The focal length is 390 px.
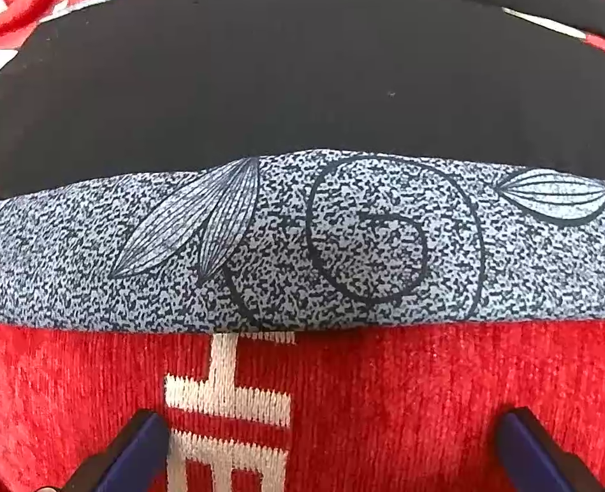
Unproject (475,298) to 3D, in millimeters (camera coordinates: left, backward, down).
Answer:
(-46, -98, 13)

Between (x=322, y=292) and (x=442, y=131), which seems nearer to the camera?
(x=322, y=292)

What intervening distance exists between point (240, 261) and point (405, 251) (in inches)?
1.74

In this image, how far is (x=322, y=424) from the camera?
3.89 inches

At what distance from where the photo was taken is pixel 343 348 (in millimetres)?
103

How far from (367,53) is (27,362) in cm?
17.5

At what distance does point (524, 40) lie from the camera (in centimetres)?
16.3

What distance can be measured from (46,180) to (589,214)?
193 mm

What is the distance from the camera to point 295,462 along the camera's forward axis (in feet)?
0.319

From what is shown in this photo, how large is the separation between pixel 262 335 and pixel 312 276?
0.072 feet

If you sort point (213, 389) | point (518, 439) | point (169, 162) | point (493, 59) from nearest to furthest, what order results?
point (518, 439)
point (213, 389)
point (169, 162)
point (493, 59)

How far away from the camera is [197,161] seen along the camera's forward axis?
12.4cm

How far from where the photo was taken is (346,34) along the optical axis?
155mm

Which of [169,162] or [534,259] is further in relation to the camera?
[169,162]

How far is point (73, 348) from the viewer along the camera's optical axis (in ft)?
0.362

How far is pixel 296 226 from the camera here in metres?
0.106

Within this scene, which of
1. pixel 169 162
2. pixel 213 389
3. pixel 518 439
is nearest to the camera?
pixel 518 439

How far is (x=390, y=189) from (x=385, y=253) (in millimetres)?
19

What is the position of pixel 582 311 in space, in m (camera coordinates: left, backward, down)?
(-0.083, -0.094, 0.017)

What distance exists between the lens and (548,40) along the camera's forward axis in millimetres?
167

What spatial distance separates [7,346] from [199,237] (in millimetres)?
91

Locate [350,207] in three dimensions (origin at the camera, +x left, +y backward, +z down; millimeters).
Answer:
(-13, -107, -11)

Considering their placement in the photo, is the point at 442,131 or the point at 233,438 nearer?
the point at 233,438
